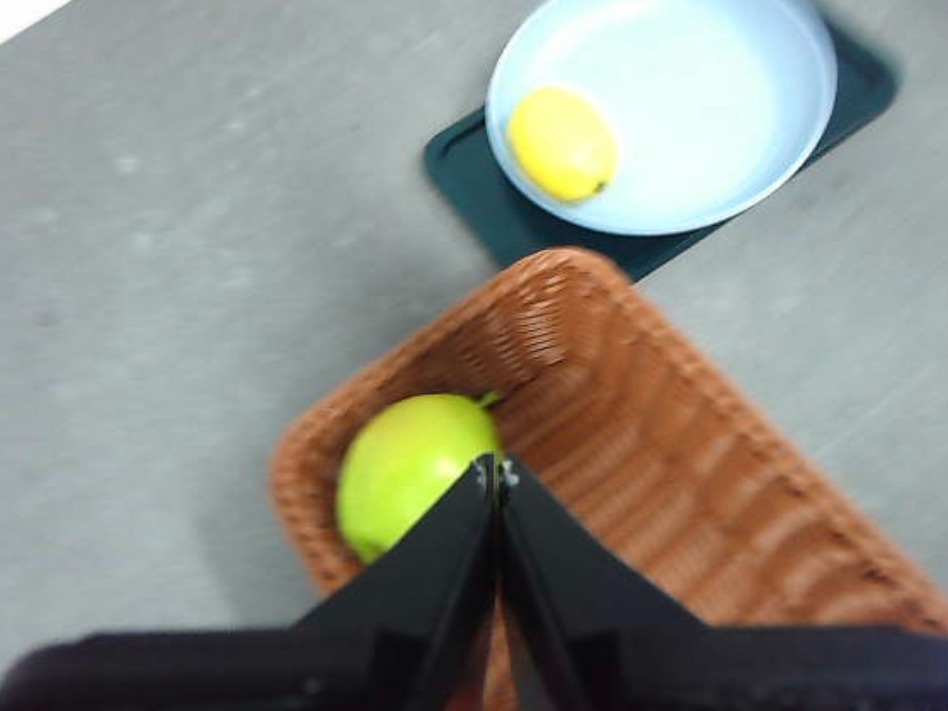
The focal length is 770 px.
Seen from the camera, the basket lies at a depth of 0.395 meters.
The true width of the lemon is 0.071 meters.
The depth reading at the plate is 0.509 meters.
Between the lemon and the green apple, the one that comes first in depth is the green apple.
